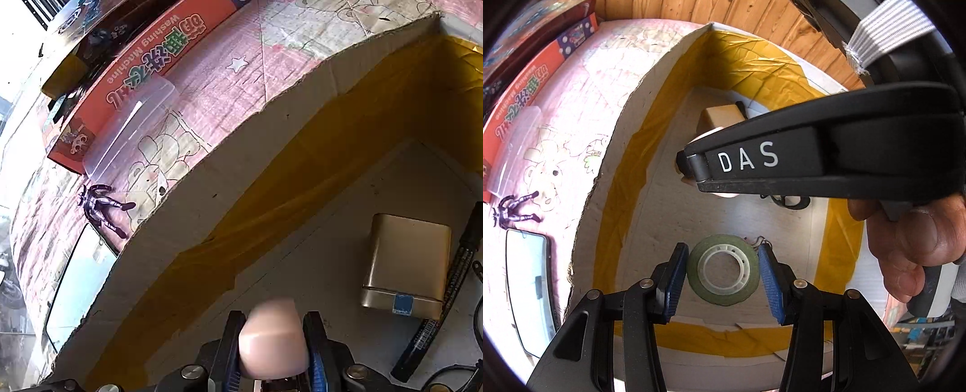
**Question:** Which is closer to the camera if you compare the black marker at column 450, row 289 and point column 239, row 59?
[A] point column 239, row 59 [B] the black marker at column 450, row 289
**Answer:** [B]

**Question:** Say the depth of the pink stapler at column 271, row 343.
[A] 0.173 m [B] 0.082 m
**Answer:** [B]

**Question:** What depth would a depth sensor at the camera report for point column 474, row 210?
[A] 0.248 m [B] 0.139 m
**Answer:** [B]

